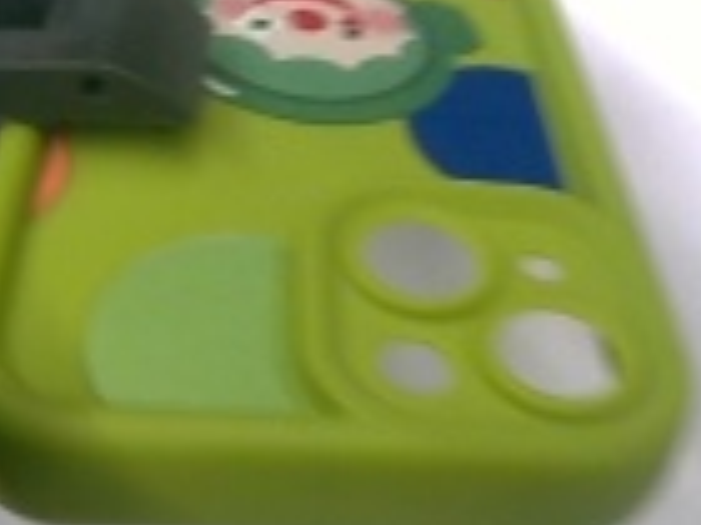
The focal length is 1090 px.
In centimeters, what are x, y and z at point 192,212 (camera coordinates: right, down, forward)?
(-1.9, -0.6, 13.1)

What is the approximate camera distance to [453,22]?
0.167 m

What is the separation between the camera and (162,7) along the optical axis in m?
0.137

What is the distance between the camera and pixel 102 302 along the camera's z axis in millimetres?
120

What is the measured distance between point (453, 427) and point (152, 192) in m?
0.048

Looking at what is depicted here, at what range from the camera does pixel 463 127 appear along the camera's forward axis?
14.8 cm

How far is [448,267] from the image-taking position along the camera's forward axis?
0.421 ft

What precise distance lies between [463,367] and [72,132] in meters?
0.058

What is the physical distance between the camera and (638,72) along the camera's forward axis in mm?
263

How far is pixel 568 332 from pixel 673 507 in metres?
0.098

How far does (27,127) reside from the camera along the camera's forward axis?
13.4 centimetres

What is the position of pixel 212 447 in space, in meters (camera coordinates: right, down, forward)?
(-0.014, 0.018, 0.108)

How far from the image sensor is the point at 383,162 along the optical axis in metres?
0.141

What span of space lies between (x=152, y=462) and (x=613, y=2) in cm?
20.7

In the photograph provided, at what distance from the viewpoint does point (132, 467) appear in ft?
0.354

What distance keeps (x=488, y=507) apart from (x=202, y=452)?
1.19 inches

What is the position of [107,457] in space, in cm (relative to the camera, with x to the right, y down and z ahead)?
(-2.4, 1.9, 10.7)
